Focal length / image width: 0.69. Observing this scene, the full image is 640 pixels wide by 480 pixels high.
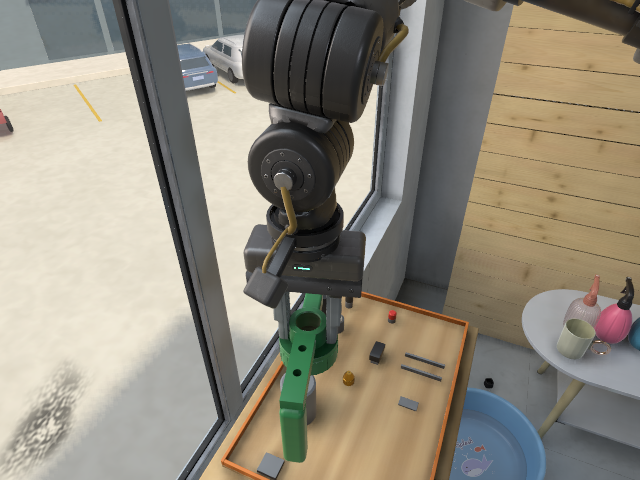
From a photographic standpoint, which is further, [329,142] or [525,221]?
[525,221]

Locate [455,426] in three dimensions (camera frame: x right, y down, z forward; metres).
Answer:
(0.211, 0.290, 0.694)

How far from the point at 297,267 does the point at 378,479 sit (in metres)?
0.392

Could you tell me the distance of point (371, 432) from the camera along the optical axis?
2.233ft

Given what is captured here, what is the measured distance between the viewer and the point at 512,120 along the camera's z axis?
4.785 feet

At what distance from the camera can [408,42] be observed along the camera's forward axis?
4.334 feet

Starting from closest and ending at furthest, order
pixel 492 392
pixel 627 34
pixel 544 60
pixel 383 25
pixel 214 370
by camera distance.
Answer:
1. pixel 383 25
2. pixel 627 34
3. pixel 214 370
4. pixel 544 60
5. pixel 492 392

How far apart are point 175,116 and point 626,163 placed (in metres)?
1.412

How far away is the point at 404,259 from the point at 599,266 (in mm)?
772

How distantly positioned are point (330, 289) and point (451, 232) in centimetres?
165.3

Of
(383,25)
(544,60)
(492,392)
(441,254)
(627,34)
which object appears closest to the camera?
(383,25)

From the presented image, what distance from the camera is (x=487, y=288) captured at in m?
1.804

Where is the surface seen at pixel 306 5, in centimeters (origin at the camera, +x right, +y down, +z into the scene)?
(-0.9, -15.2, 28.9)

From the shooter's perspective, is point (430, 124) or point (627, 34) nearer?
point (627, 34)

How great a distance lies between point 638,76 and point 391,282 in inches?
42.03

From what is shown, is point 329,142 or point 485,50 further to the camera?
point 485,50

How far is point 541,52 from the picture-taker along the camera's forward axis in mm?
1334

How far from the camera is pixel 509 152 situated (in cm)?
151.2

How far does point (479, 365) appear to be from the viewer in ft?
5.911

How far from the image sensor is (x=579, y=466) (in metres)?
1.476

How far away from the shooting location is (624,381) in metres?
1.260

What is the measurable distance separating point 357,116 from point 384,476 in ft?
1.732

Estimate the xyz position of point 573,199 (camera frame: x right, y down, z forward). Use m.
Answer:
(0.853, -0.136, 1.501)
